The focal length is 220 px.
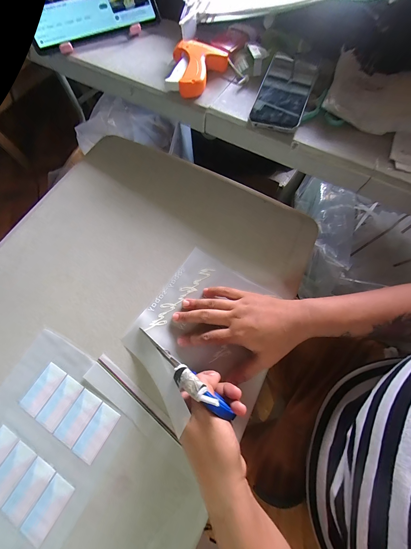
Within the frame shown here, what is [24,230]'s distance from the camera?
0.372 metres

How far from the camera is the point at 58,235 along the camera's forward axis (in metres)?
0.375

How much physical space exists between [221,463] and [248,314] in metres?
0.155

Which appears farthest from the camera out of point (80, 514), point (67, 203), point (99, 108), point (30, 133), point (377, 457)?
point (30, 133)

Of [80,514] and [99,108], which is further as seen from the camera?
[99,108]

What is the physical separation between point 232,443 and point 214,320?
132mm

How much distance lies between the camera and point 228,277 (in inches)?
13.82

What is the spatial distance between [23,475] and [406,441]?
40.6cm

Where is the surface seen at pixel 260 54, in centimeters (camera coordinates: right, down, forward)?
(9.1, -36.2, 36.9)

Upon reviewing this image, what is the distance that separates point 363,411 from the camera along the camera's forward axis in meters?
0.239

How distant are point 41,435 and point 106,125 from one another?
0.663 metres

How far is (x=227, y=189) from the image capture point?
0.401 m

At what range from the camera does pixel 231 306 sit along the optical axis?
0.303 m

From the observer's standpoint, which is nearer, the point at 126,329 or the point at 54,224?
the point at 126,329

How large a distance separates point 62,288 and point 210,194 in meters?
0.287

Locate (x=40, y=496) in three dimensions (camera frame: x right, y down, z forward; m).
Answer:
(-0.193, 0.260, 0.262)

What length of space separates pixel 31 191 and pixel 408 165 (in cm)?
140.9

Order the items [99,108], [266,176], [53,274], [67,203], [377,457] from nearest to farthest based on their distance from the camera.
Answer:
[377,457], [53,274], [67,203], [99,108], [266,176]

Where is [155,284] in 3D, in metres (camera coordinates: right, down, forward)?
(-0.077, 0.016, 0.347)

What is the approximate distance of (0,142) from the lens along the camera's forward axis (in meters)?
1.097

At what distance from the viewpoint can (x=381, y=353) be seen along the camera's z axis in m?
0.370

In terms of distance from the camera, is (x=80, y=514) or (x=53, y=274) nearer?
(x=80, y=514)

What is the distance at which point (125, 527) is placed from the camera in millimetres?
249
